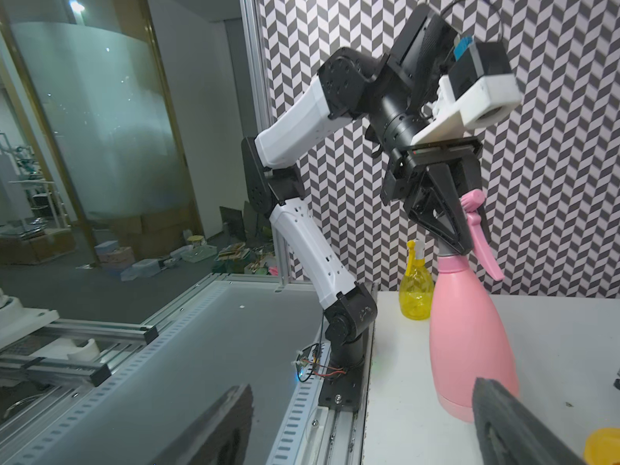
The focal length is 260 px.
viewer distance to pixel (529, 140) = 54 centimeters.
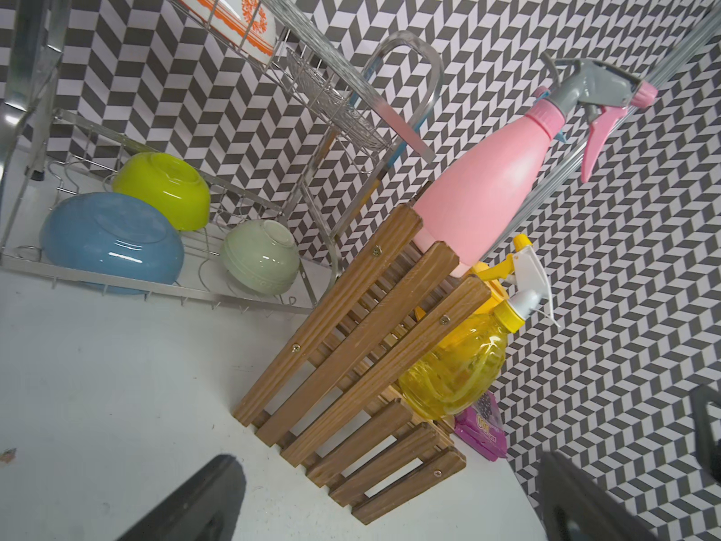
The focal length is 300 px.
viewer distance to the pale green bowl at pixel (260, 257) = 42 centimeters.
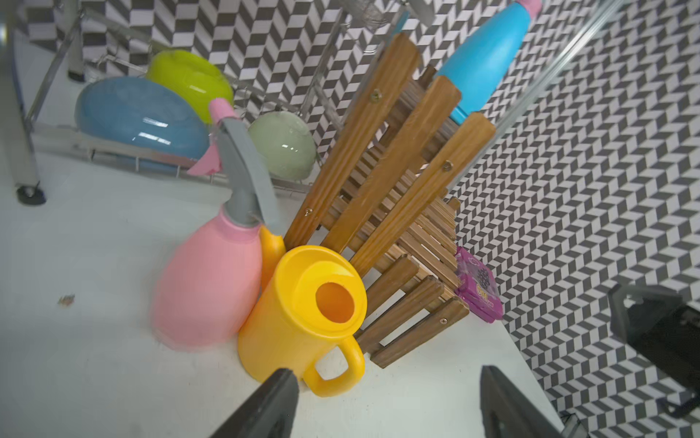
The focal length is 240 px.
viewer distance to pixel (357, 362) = 23 centimeters.
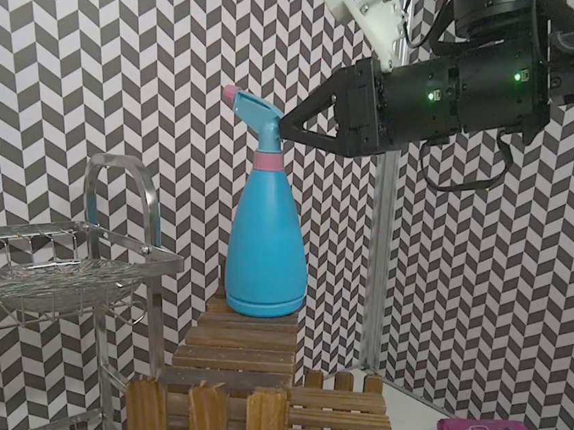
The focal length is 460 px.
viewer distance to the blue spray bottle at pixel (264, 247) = 46 centimeters.
